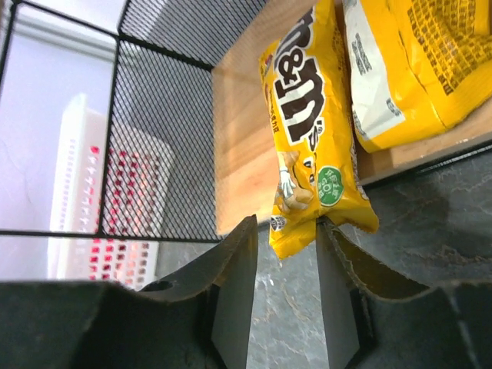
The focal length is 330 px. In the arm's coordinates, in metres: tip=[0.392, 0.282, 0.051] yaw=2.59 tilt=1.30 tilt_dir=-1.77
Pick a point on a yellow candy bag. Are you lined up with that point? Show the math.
Yellow candy bag: at (433, 64)
Going straight down, the gripper lands at: (286, 222)
Error right in the picture: about 0.072 m
Error up in the picture: about 0.045 m
Picture right, in the arm's axes = (cos(yaw), sin(yaw)) = (cos(2.59), sin(2.59)) = (-0.852, 0.524)
Picture up, in the arm's axes = (-sin(yaw), cos(yaw)) = (-0.524, -0.852)
Move = error right * picture right + error up * picture up = 0.072 * (-0.852, 0.524) + 0.045 * (-0.524, -0.852) = (-0.085, -0.001) m
New position = tip + move = (0.392, 0.282) + (-0.085, -0.001) = (0.307, 0.281) m
Distance to move = sqrt((-0.085)^2 + (-0.001)^2) = 0.085 m
Lined up (within 0.02 m)? 0.085 >= 0.02, so no
